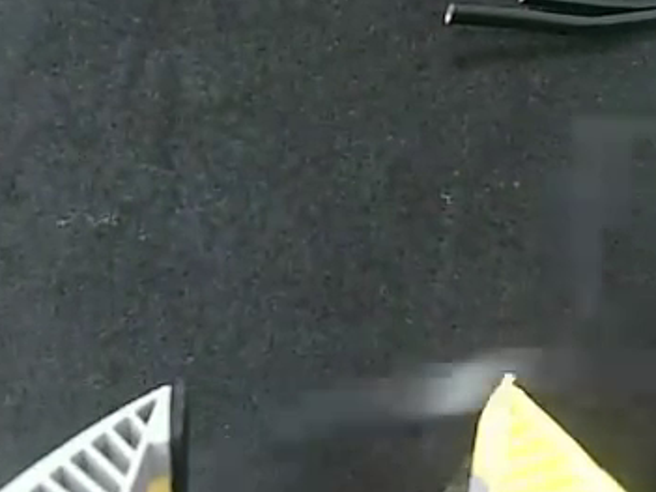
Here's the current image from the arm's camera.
How far is point (318, 464) from me, looking through this camera?
a) 9.6 centimeters b) 17.6 centimeters
-> b
How far is point (591, 429) from me, looking through this camera?
a) 18.9 centimeters b) 31.1 centimeters c) 51.2 centimeters
-> a
How far is point (404, 201) from me, looking through this camera?
a) 5.4 centimeters b) 20.3 centimeters c) 10.5 centimeters
-> b
How far is point (546, 238) from me, looking through this camera?
a) 9.5 centimeters b) 20.5 centimeters
-> b
How far is point (462, 425) from me, looking through this camera?
a) 33.9 centimeters b) 62.1 centimeters c) 18.5 centimeters d) 10.1 centimeters
-> c
